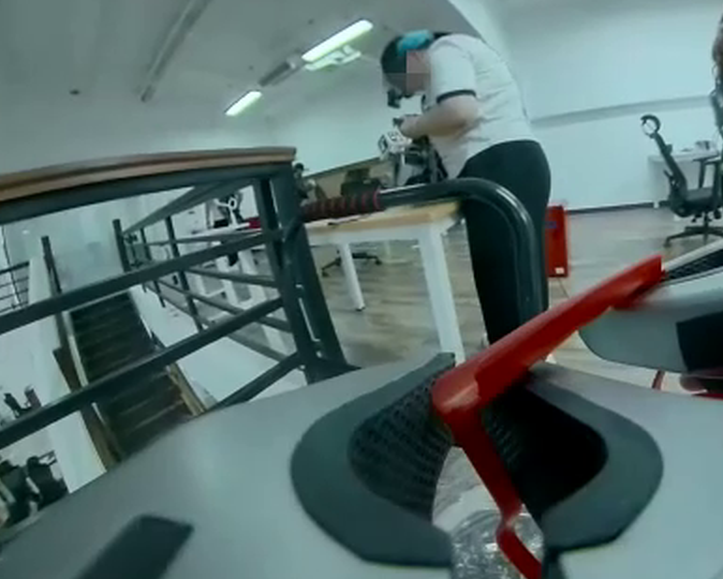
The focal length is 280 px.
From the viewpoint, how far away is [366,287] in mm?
2769

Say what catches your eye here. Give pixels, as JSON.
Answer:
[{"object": "red handle", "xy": [549, 321]}]

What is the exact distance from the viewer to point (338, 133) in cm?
526.9

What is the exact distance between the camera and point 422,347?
1.567 metres

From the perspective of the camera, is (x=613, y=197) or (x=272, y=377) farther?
(x=613, y=197)

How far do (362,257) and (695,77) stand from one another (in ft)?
17.078

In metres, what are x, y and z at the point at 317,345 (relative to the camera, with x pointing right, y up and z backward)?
(-0.143, -0.181, -0.981)

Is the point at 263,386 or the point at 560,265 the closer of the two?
the point at 263,386

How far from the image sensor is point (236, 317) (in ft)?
2.553

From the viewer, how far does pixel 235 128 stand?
18.311 ft

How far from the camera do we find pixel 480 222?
2.638ft

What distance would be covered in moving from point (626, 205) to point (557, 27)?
285.0 centimetres

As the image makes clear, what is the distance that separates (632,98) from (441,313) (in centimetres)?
411.7

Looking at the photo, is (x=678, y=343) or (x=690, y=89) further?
(x=690, y=89)

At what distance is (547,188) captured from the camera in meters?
0.714

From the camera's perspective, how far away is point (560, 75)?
246.7 cm

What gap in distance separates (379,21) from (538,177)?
4323 millimetres

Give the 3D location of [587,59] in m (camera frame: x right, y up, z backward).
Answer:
(2.802, 3.002, -2.116)
